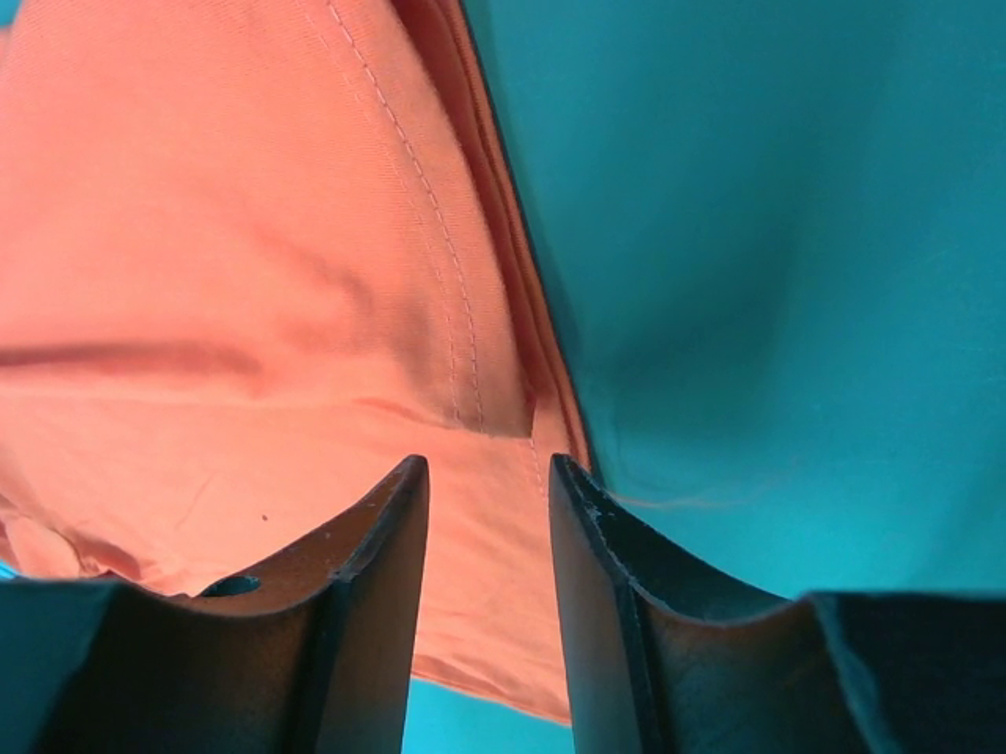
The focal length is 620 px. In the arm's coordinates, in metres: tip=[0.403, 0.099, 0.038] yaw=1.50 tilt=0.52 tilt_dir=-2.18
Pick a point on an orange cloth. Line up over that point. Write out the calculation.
Orange cloth: pixel (271, 294)
Going straight down, the gripper lands at: (520, 421)
Gap right in the image: about -0.081 m
Gap up in the image: about 0.018 m
Image right, in the arm's axes = (cos(yaw), sin(yaw)) = (cos(1.50), sin(1.50)) = (0.071, 0.997)
Image up, in the arm's axes = (-sin(yaw), cos(yaw)) = (-0.997, 0.071)
Move = gap right * image right + gap up * image up = -0.081 * (0.071, 0.997) + 0.018 * (-0.997, 0.071) = (-0.024, -0.079) m
Goal = tip + move = (0.403, 0.099) + (-0.024, -0.079) = (0.379, 0.020) m
Length of the move = sqrt((-0.024)^2 + (-0.079)^2) = 0.083 m
Already lined up (within 0.02 m)? 0.083 >= 0.02, so no
